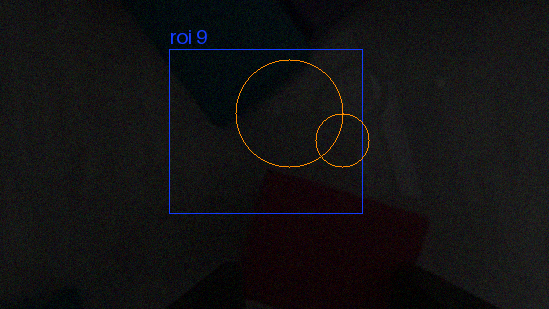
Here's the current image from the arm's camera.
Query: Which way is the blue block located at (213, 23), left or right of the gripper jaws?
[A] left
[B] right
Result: [A] left
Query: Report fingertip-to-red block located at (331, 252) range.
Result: 0.9 cm.
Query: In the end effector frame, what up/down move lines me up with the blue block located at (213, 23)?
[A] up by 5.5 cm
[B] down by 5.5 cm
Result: [A] up by 5.5 cm
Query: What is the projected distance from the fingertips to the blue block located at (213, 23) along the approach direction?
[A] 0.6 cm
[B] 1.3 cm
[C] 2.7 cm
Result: [C] 2.7 cm
